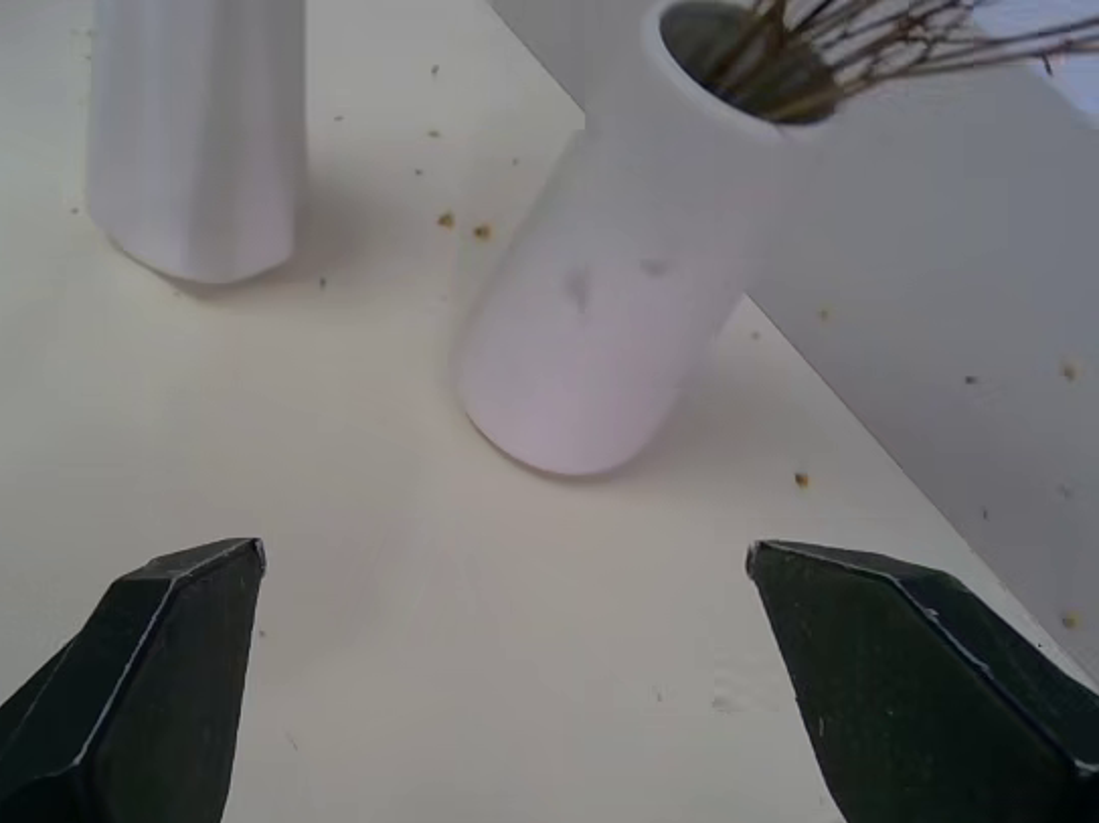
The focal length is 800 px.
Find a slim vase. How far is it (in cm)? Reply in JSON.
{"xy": [197, 152], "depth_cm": 24.0}
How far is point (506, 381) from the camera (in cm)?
27.0
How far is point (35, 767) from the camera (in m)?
0.058
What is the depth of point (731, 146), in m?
0.186
